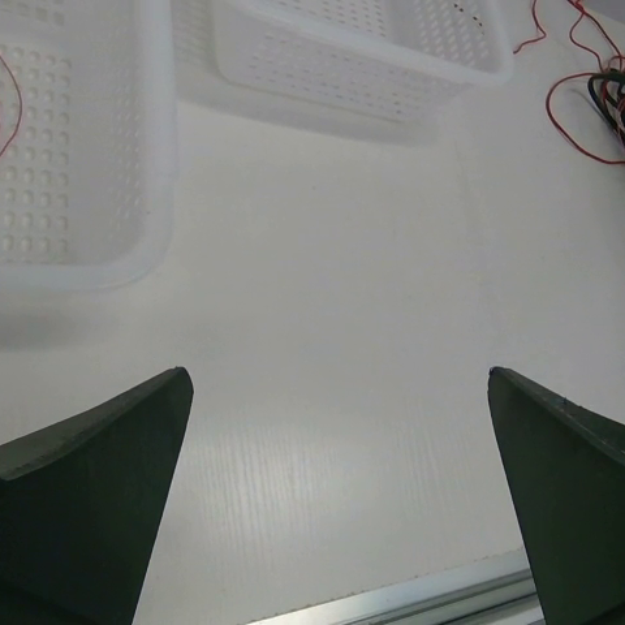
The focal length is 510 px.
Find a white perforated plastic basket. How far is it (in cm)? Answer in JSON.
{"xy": [389, 59], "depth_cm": 35.7}
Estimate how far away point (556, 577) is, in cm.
10.3
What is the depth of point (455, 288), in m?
0.456
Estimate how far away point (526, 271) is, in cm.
50.6
